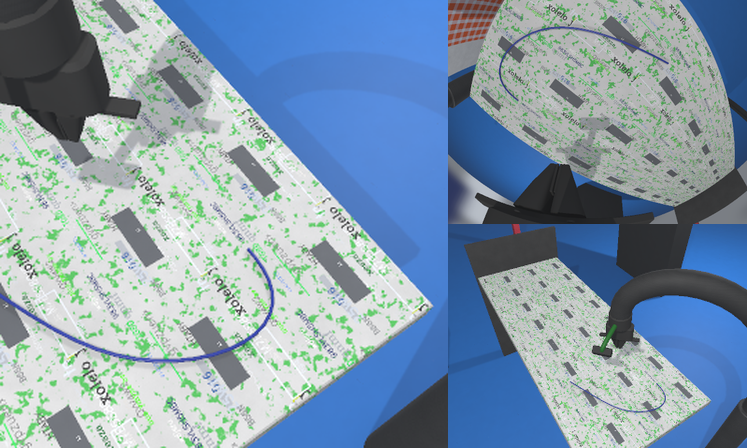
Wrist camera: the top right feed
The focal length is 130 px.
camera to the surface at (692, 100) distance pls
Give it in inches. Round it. 10 inches
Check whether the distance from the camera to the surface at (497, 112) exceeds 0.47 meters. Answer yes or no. no
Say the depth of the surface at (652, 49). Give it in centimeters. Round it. 21 centimeters
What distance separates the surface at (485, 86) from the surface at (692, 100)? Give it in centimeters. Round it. 52 centimeters
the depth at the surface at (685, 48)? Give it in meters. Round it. 0.21 meters
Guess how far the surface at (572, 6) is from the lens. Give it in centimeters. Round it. 18 centimeters
